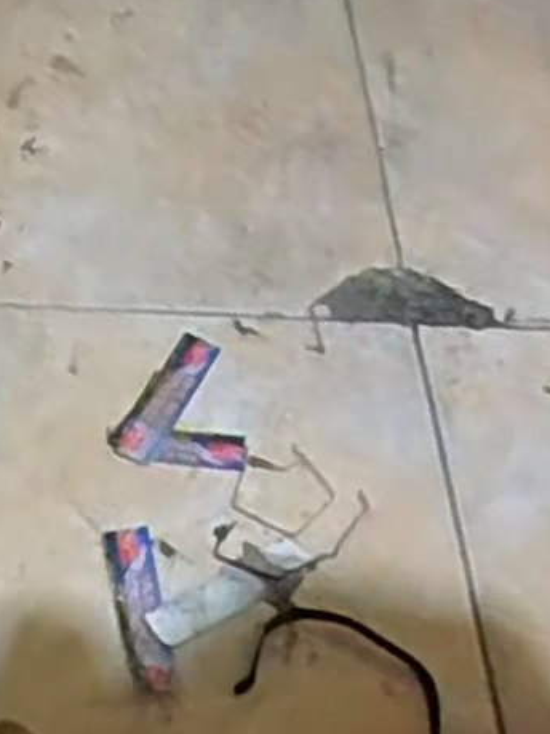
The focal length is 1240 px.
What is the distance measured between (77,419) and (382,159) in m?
0.330

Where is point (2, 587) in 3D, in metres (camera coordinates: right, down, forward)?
(-0.138, 0.112, 0.616)

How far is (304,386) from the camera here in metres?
0.727

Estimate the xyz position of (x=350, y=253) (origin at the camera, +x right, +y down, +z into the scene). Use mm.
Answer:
(49, -74, 818)

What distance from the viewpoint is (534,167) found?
0.913 meters

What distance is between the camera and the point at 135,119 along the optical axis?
0.872 meters

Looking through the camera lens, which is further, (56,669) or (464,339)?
(464,339)

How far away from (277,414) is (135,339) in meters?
0.099

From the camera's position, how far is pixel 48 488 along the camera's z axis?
0.658m

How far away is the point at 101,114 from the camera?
0.868 m

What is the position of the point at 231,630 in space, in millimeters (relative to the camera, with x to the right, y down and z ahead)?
(-22, 132, 618)

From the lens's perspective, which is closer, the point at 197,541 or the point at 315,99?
the point at 197,541

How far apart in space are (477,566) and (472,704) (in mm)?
78

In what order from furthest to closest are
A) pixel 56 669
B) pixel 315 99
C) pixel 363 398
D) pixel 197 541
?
pixel 315 99 > pixel 363 398 > pixel 197 541 > pixel 56 669

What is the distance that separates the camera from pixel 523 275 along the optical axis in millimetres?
831

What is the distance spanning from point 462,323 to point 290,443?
0.161 m

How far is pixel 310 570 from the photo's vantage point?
0.650 meters

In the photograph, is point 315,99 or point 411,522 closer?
point 411,522

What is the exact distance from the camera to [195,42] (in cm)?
94.4

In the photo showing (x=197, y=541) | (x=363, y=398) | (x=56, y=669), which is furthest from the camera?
(x=363, y=398)

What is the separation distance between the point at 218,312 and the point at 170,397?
80 millimetres

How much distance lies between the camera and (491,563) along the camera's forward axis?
67.0cm

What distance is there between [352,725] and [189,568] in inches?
4.49
